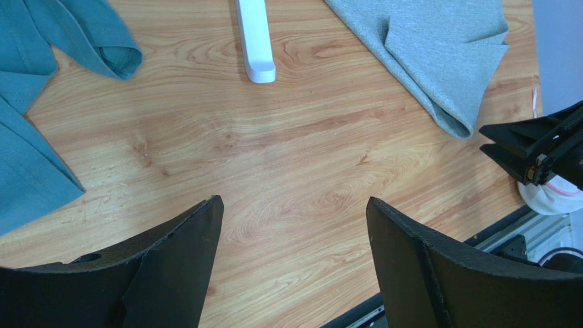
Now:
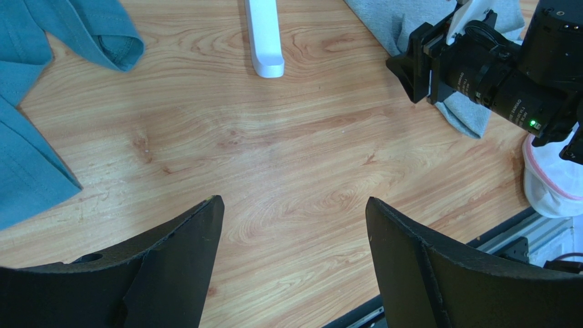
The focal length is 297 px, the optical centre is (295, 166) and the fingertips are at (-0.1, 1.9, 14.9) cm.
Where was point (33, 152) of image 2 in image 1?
[39, 157]
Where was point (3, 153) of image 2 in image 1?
[11, 159]
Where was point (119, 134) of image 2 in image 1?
[119, 139]
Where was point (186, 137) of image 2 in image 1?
[184, 141]
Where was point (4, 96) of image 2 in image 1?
[12, 105]
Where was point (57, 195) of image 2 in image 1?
[62, 198]
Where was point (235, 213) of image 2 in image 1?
[232, 214]
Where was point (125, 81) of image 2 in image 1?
[126, 89]
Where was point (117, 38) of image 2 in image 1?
[117, 49]
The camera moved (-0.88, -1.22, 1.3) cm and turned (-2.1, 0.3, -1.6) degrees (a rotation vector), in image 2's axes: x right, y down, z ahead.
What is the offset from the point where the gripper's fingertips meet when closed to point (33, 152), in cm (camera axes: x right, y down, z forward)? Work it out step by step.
Same point in image 1: (39, 157)
Lens distortion: small
Corrected for the turn = (39, 157) rotated by (2.1, -0.3, 1.6) degrees = (36, 139)
Disparity in y = 139 - 152 = -13 px
Pixels from centre = 139 - 166 = -27 px
Depth = (focal length * move down - pixels from centre * move ahead) / disparity = (297 * (-1.22) - (-27) * 1.3) / (-13) = (-362.34 - (-35.1)) / (-13) = -327.24 / (-13) = 25.2 cm
Right of the camera: about -22.6 cm
Down from the camera: about -1.3 cm
Offset = (right, down, depth) - fingertips = (-22.6, -1.3, 25.2) - (-0.1, 1.9, 14.9) = (-22.5, -3.2, 10.3) cm
Between the fingers? no
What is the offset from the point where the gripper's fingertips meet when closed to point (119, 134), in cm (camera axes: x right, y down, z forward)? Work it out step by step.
Same point in image 1: (119, 139)
Lens distortion: small
Corrected for the turn = (119, 139) rotated by (2.1, -0.3, 1.6) degrees = (117, 123)
Disparity in y = 123 - 134 = -11 px
Pixels from centre = 123 - 166 = -43 px
Depth = (focal length * move down - pixels from centre * move ahead) / disparity = (297 * (-1.22) - (-43) * 1.3) / (-11) = (-362.34 - (-55.9)) / (-11) = -306.44 / (-11) = 27.9 cm
Right of the camera: about -16.8 cm
Down from the camera: about -3.1 cm
Offset = (right, down, depth) - fingertips = (-16.8, -3.1, 27.9) - (-0.1, 1.9, 14.9) = (-16.7, -5.0, 13.0) cm
Between the fingers? no
